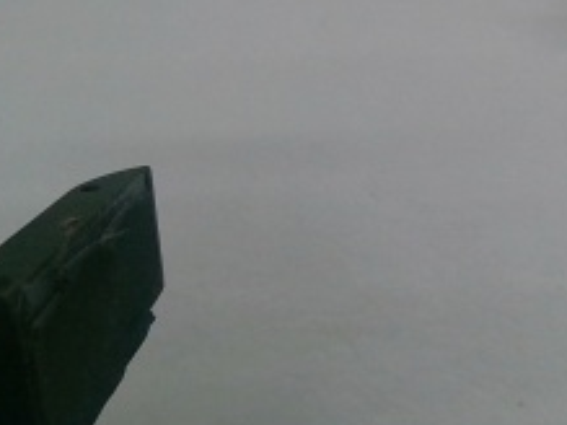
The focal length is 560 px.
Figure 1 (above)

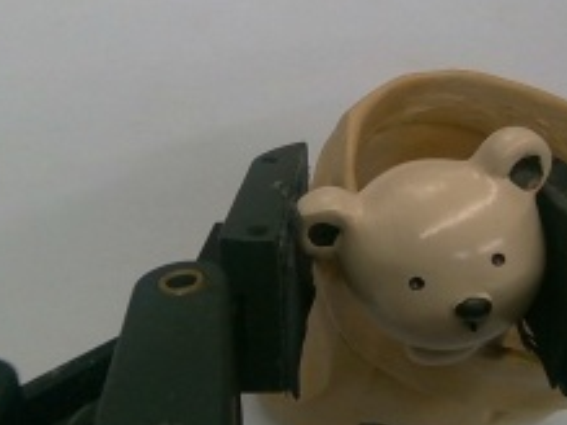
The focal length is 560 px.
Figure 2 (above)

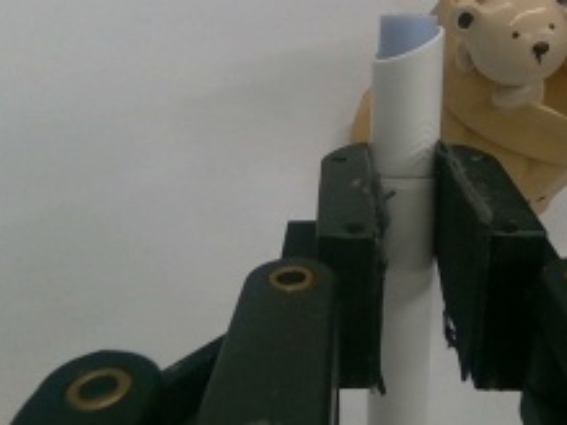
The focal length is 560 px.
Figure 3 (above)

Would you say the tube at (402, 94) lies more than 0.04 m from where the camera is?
yes

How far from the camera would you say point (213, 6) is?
0.262 m

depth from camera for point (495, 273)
0.074 m

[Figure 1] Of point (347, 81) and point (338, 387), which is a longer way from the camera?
point (347, 81)

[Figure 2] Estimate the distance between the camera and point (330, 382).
0.103 m

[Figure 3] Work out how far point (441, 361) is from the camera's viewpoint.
0.195 m

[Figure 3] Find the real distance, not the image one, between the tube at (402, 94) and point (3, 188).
0.139 m

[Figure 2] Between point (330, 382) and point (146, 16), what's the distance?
0.169 m

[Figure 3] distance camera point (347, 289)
0.078 m

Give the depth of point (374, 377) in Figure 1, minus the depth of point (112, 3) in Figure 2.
-0.084 m

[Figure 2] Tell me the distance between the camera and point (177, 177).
0.186 m

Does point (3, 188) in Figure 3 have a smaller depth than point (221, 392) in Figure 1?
no

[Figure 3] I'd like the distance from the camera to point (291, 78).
0.251 m

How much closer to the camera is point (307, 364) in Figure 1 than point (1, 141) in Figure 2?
0.044 m

